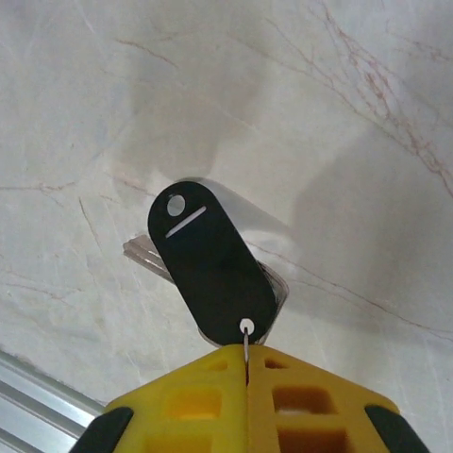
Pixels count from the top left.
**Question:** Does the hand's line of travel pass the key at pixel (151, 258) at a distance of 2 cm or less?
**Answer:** Nope.

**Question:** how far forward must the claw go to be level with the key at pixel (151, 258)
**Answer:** 3.4 cm.

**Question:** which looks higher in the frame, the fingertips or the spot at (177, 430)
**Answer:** The fingertips.

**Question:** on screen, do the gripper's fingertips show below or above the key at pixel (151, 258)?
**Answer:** Below.

